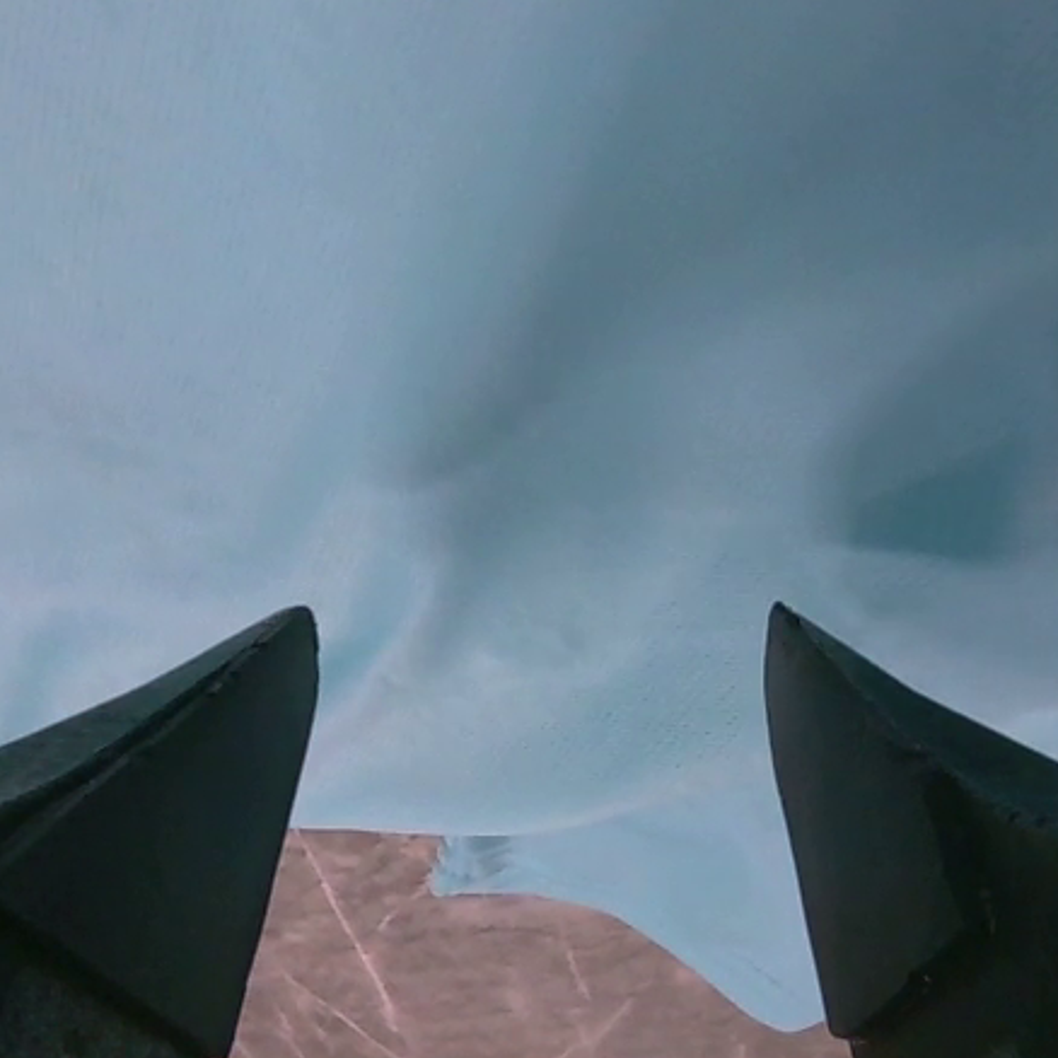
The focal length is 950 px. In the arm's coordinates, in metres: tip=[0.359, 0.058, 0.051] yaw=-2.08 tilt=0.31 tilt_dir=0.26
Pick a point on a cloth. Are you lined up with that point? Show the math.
Cloth: pixel (527, 307)
Spot straight below the gripper: (587, 493)
Gap right in the image ≈ -0.010 m
Gap up in the image ≈ 0.037 m
Image right, in the arm's axes = (cos(yaw), sin(yaw)) = (cos(-2.08), sin(-2.08)) = (-0.487, -0.873)
Image up, in the arm's axes = (-sin(yaw), cos(yaw)) = (0.873, -0.487)
Move = gap right · image right + gap up · image up = -0.010 · (-0.487, -0.873) + 0.037 · (0.873, -0.487) = (0.037, -0.009) m
Goal = tip + move = (0.359, 0.058) + (0.037, -0.009) = (0.396, 0.049) m
Length of the move = √(0.037² + (-0.009)²) = 0.038 m
Lined up (within 0.02 m)? 0.038 ≥ 0.02, so no
